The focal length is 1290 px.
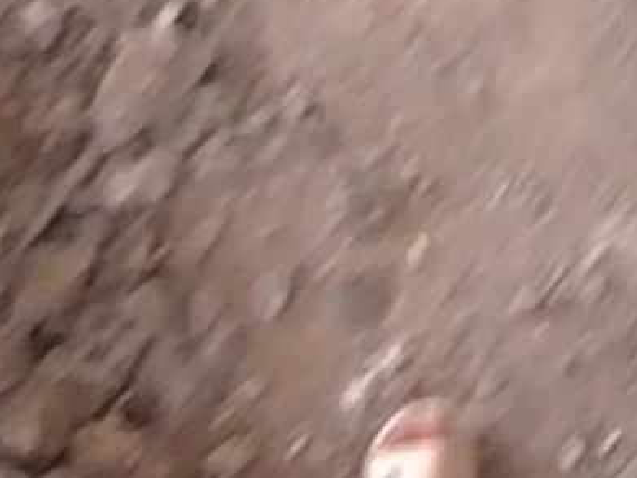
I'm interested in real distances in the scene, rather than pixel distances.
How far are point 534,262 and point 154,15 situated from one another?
55.6 cm

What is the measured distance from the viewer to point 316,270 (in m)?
1.557

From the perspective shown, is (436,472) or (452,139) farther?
(452,139)

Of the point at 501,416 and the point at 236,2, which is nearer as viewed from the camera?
the point at 501,416

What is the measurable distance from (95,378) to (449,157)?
498mm

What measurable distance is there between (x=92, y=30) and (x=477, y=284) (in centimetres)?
55.8

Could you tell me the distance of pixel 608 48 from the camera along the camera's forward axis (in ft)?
5.178

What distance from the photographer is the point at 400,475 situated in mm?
1409

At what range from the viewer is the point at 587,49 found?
1584 mm

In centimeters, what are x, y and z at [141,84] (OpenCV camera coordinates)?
(-21.3, -18.5, 161.0)

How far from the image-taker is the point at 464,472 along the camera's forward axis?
138.5 cm

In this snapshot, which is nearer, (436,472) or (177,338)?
(436,472)

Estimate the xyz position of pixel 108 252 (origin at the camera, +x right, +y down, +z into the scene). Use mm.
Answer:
(-245, 19, 1541)

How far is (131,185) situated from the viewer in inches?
62.06

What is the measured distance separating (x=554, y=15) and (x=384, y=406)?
20.71 inches

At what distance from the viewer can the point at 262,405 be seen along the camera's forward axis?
59.28 inches

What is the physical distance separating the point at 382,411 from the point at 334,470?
89mm

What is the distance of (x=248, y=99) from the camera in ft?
5.313

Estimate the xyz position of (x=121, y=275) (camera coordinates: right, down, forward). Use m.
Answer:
(-0.229, 0.045, 1.536)

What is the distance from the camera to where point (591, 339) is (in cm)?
148.7

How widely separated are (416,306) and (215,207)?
0.273 metres
